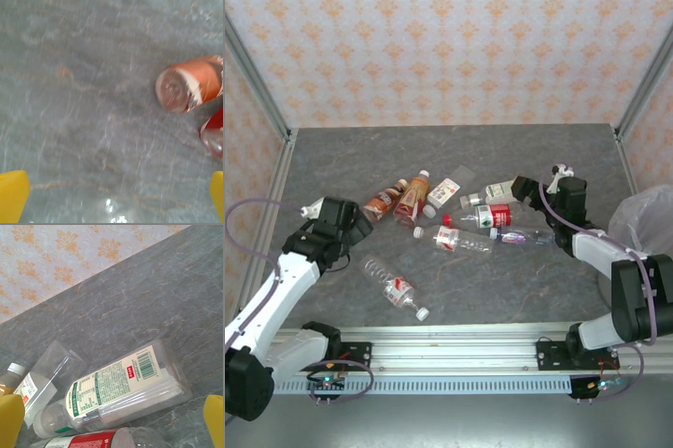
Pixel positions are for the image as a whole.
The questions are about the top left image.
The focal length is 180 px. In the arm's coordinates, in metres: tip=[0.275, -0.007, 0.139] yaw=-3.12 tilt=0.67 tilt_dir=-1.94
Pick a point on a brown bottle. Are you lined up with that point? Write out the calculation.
Brown bottle: pixel (202, 81)
Spot straight below the gripper: (89, 157)
Error right in the image ≈ 0.114 m
Error up in the image ≈ 0.082 m
Image right, in the arm's axes = (cos(yaw), sin(yaw)) = (cos(-3.12), sin(-3.12)) = (-1.000, -0.022)
Image up, in the arm's axes = (-sin(yaw), cos(yaw)) = (0.022, -1.000)
Move = error right × image right + error up × image up = 0.114 × (-1.000, -0.022) + 0.082 × (0.022, -1.000) = (-0.112, -0.085) m
New position = tip + move = (0.275, -0.007) + (-0.112, -0.085) = (0.163, -0.092) m
Distance to move = √((-0.112)² + (-0.085)²) = 0.141 m
Lined up (within 0.02 m)? 0.141 ≥ 0.02, so no
